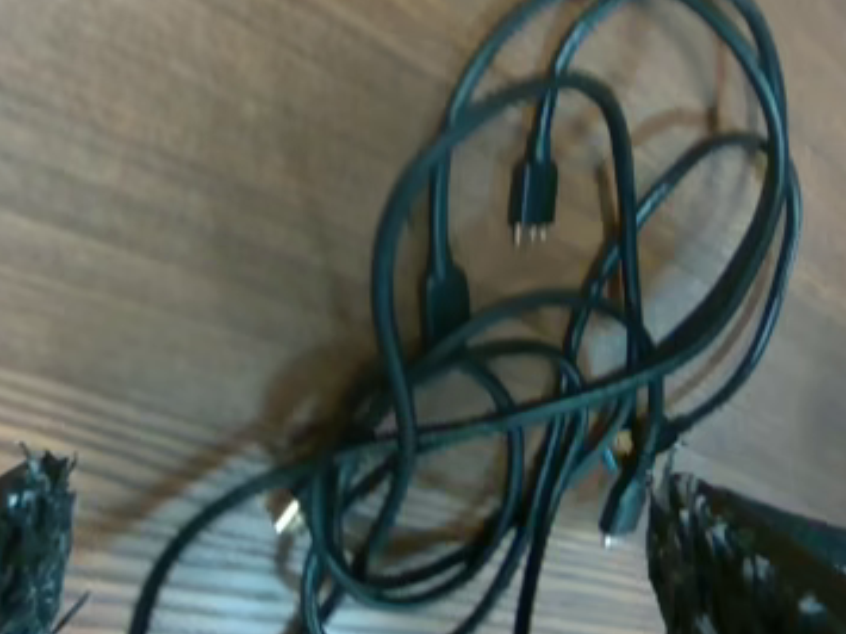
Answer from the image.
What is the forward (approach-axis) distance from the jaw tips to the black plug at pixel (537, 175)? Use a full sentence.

The along-axis distance from the fingertips to the black plug at pixel (537, 175) works out to 16.3 cm.

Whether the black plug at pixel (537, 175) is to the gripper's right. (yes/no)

yes

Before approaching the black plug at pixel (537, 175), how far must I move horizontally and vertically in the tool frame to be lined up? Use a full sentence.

To center the black plug at pixel (537, 175) on the tool axis, the gripper moves 5.4 cm to the right and 2.1 cm down.

